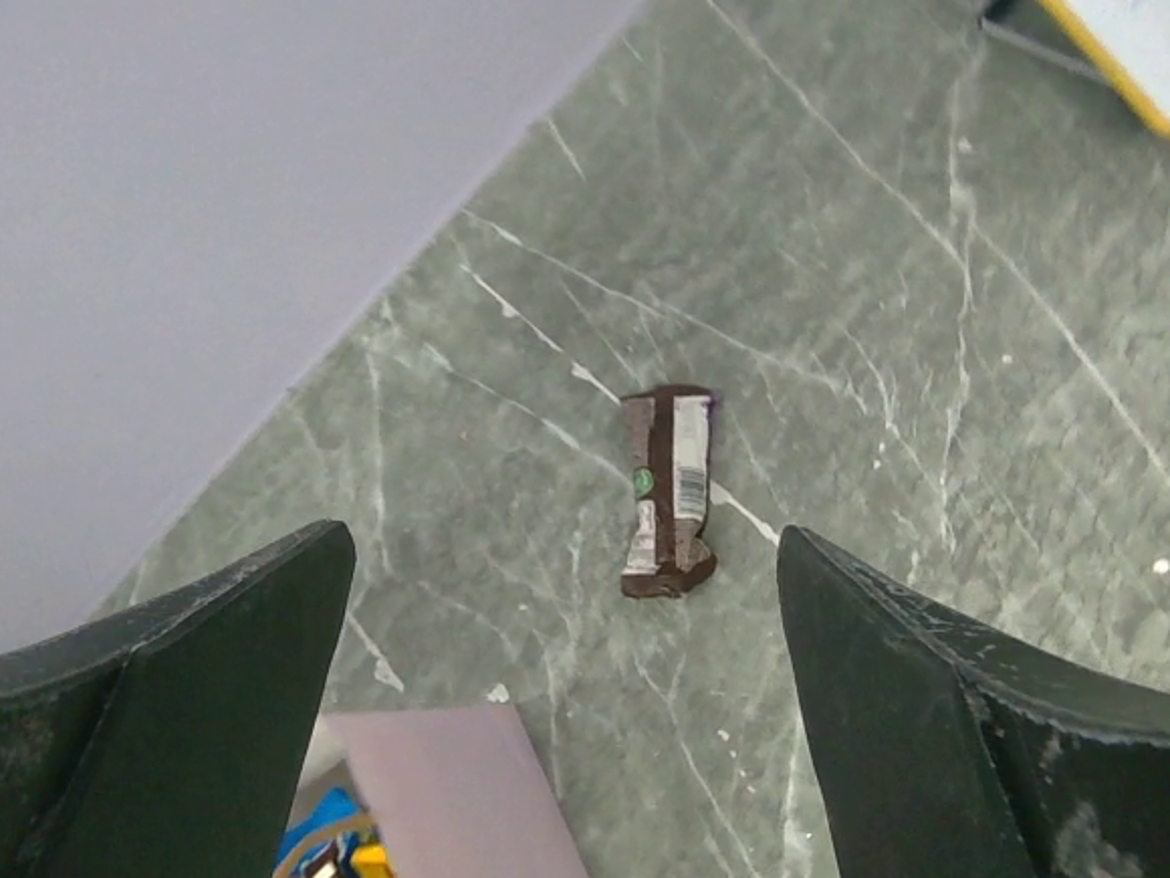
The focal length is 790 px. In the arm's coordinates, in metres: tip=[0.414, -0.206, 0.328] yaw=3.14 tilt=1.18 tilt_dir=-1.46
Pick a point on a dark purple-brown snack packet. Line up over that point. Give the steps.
Dark purple-brown snack packet: pixel (668, 418)
Going straight down, the gripper lands at: (764, 640)
Error right in the image ≈ -0.047 m
Error up in the image ≈ 0.129 m
Image right, in the arm's axes = (cos(yaw), sin(yaw)) = (cos(3.14), sin(3.14)) = (-1.000, 0.002)
Image up, in the arm's axes = (-sin(yaw), cos(yaw)) = (-0.002, -1.000)
Move = error right × image right + error up × image up = -0.047 × (-1.000, 0.002) + 0.129 × (-0.002, -1.000) = (0.047, -0.129) m
Target = tip + move = (0.414, -0.206) + (0.047, -0.129) = (0.461, -0.335) m
Length of the move = √(0.047² + (-0.129)²) = 0.137 m
Lined up before the move (within 0.02 m)? 0.137 ≥ 0.02, so no
